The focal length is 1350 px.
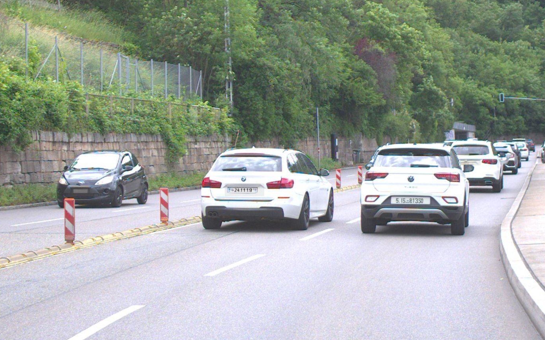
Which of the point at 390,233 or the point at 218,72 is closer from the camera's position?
the point at 390,233

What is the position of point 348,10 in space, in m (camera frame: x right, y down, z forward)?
(4.43, -9.20, 78.70)

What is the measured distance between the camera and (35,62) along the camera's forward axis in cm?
4068

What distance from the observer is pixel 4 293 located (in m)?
14.2

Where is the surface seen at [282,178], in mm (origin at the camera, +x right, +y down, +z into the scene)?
(165, 144, 22747)

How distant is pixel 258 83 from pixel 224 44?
2444 millimetres

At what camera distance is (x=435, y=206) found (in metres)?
22.0

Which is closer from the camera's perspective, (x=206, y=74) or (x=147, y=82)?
(x=147, y=82)

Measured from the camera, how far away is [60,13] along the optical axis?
60147 mm

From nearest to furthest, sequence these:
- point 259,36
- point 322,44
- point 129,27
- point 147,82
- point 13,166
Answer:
point 13,166 < point 147,82 < point 259,36 < point 129,27 < point 322,44

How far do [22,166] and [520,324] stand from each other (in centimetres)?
2537

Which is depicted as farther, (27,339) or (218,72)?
(218,72)

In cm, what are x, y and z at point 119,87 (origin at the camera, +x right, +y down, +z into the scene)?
(-552, -296, 4864)

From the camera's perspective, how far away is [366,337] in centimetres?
1077

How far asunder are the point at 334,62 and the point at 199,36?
60.6ft

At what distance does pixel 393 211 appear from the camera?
873 inches

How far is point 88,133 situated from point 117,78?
27.3 ft

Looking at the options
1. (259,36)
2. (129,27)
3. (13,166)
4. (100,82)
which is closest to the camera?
(13,166)

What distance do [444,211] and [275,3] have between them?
176ft

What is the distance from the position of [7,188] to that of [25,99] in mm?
2493

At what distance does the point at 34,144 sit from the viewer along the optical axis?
36.1 metres

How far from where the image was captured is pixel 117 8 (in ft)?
229

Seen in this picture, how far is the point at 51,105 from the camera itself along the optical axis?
36211mm
